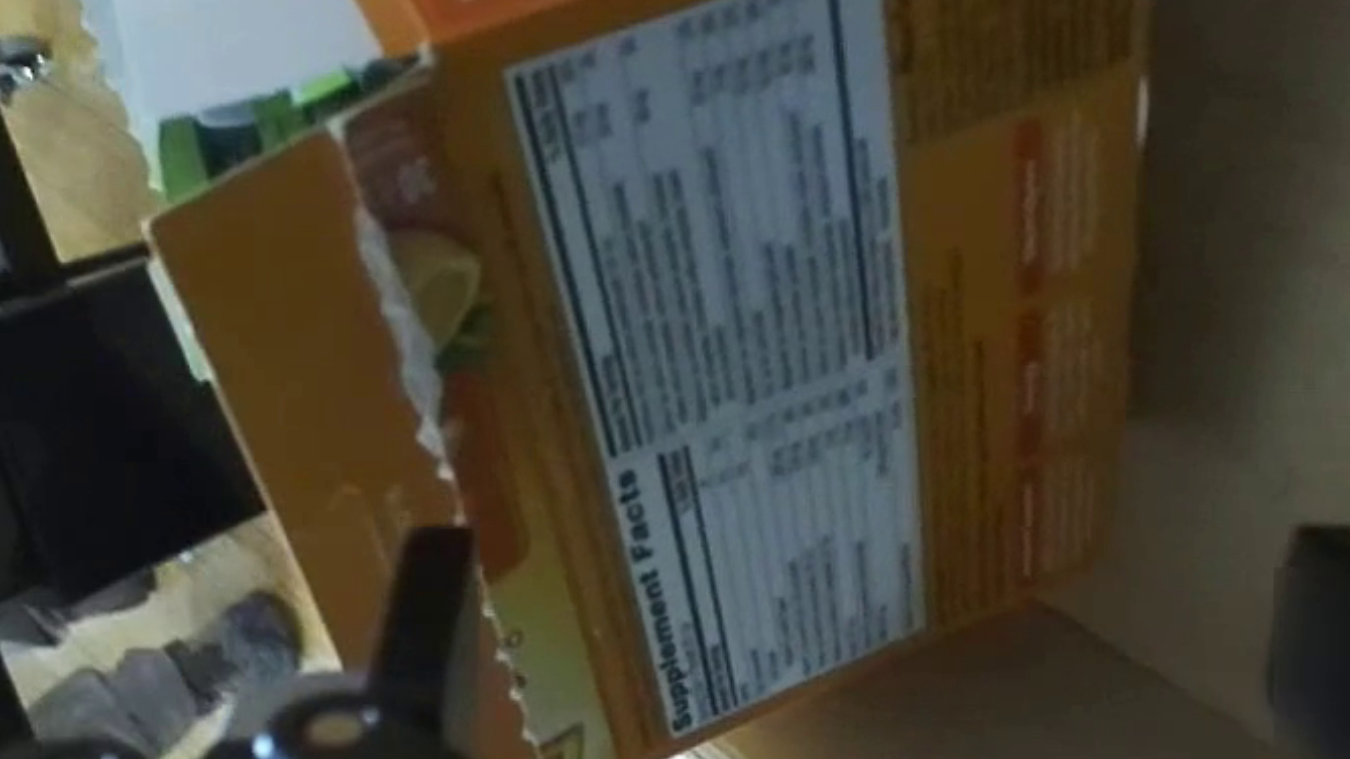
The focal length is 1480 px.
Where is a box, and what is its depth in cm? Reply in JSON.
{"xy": [634, 93], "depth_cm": 18.1}
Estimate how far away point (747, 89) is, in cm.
18.6
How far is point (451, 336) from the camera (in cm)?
18.9
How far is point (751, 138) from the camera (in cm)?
19.0
